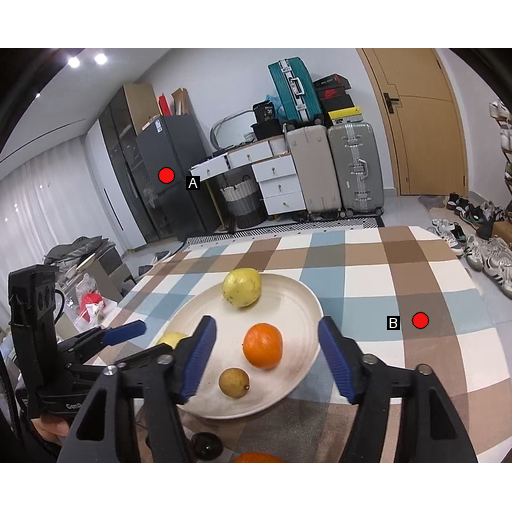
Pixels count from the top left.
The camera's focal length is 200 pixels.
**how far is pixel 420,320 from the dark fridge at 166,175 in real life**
245cm

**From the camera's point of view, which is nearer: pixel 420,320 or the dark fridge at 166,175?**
pixel 420,320

